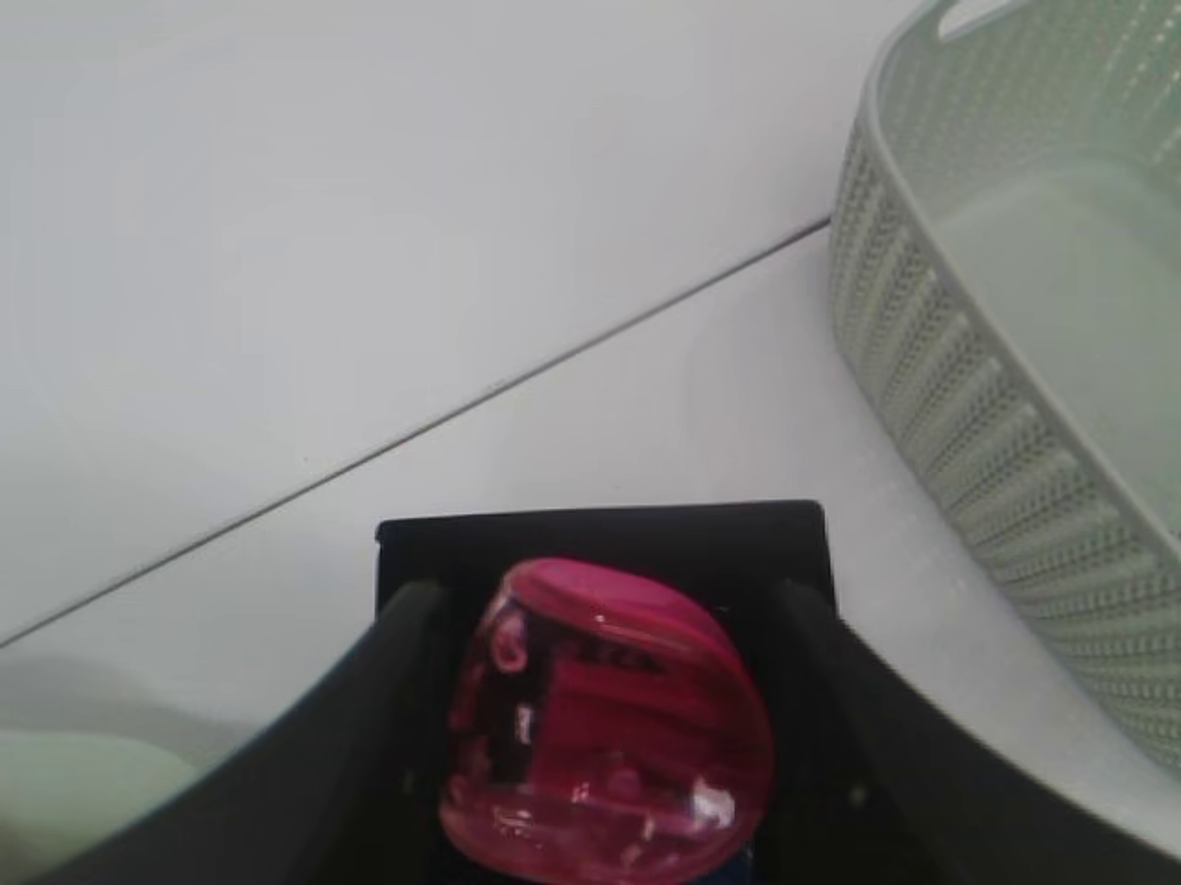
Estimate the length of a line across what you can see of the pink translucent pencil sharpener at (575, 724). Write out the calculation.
Physical span ~ 3.8 cm
Endpoints: (452, 707), (773, 753)
Apparent span = sqrt((773 - 452)**2 + (753 - 707)**2) = 324 px
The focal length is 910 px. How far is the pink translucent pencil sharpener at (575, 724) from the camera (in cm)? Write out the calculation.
Depth = focal length * physical span / apparent span = 910 * 3.8 / 324 = 10.7 cm
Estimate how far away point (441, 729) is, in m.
0.11
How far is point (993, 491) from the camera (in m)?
0.20
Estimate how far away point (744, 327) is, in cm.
27.1
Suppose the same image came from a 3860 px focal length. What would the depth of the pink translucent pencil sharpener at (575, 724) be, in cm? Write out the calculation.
Depth = focal length * physical span / apparent span = 3860 * 3.8 / 324 = 45.3 cm
